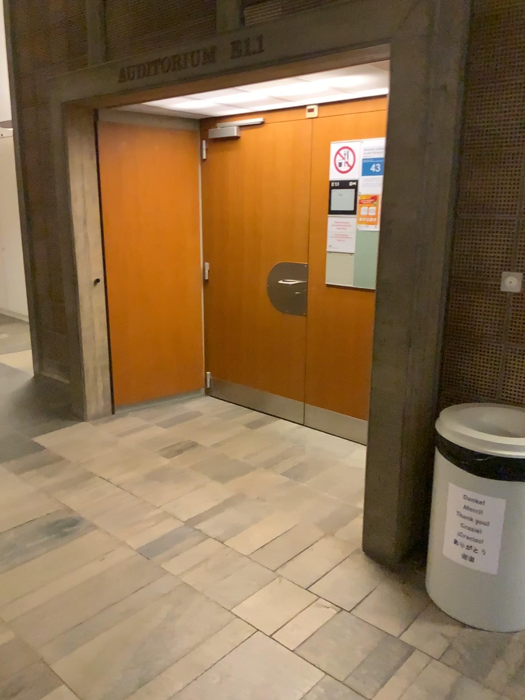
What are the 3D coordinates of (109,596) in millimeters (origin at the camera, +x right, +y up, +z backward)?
(-592, -989, -2262)

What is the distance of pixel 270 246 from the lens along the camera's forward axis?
4008 mm

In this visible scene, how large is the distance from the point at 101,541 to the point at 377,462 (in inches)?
50.8

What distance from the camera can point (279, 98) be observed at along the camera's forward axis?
10.8 ft

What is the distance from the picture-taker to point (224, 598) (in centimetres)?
226

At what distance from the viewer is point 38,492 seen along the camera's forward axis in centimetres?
307

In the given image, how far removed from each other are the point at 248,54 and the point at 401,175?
0.97 metres

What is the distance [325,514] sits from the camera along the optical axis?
9.56ft

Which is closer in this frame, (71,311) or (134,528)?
(134,528)

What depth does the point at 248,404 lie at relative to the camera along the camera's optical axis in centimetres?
440

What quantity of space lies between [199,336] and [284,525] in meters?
2.14

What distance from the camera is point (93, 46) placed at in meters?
3.80

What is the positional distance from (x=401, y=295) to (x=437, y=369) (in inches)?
20.0

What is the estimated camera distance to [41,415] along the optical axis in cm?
419

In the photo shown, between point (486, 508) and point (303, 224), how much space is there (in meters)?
2.28

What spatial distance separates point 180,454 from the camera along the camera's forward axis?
11.8 ft

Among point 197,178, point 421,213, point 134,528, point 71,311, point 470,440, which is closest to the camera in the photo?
point 470,440

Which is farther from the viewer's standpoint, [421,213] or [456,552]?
[421,213]

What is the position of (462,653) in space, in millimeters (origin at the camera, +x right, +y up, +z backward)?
(692, -1073, -2002)

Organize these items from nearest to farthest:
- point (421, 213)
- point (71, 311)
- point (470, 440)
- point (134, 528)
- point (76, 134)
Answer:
point (470, 440)
point (421, 213)
point (134, 528)
point (76, 134)
point (71, 311)

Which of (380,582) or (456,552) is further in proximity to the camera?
(380,582)

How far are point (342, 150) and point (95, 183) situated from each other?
5.33 ft

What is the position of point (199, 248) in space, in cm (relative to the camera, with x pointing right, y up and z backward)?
(-48, 72, -450)
